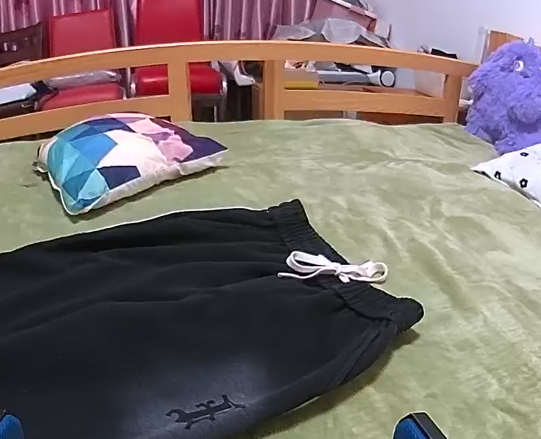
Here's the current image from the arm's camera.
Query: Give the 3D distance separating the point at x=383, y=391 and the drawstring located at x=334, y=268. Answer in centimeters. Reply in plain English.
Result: roughly 19.4 centimetres
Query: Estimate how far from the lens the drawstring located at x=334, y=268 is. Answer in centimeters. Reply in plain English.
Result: 57.2 centimetres or so.
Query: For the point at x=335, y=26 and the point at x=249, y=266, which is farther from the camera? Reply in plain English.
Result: My answer is the point at x=335, y=26.
